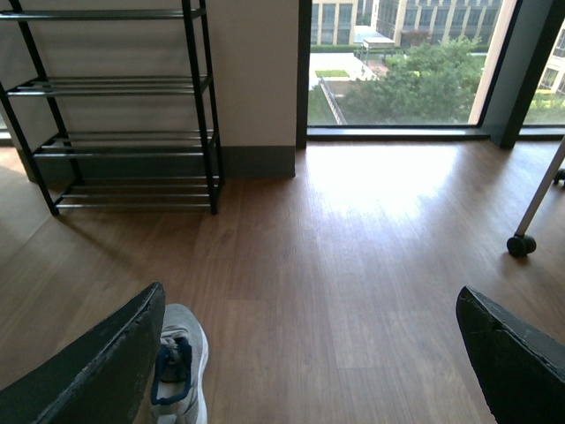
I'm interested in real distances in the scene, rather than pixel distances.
1. Say how far the spot at [497, 352] is from the spot at [339, 364]. Use a full sentence.
The estimated distance from the spot at [339, 364] to the spot at [497, 352] is 24.5 inches.
2. Please report the distance between the lens and the spot at [399, 171]. Use a full sentence.
The distance between the lens and the spot at [399, 171] is 51.5 inches.
3. From the camera, how far is the spot at [214, 112]? Use a full sentence.
As far as I can tell, the spot at [214, 112] is 45.6 inches from the camera.
4. I'm trying to figure out if the spot at [507, 274] or the spot at [418, 398] is closer to the camera. Which? Use a full sentence.
Of the spot at [507, 274] and the spot at [418, 398], nearest the camera position is the spot at [418, 398].
